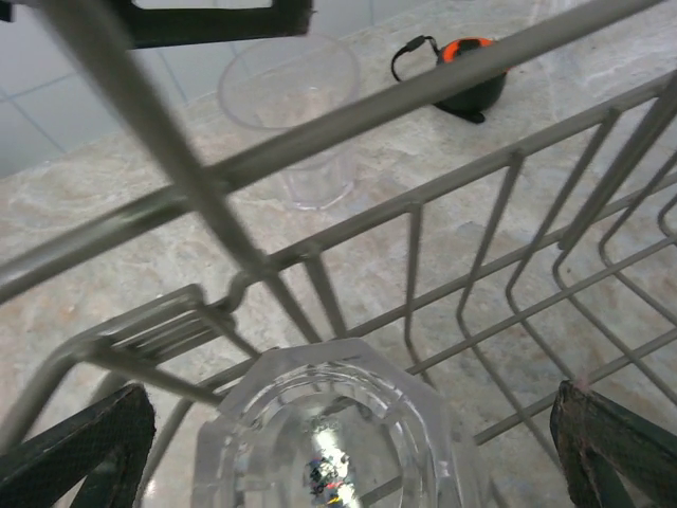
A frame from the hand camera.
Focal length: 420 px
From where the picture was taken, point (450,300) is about 0.26m away.
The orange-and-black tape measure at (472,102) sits 0.31m from the camera.
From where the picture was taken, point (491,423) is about 0.22m away.
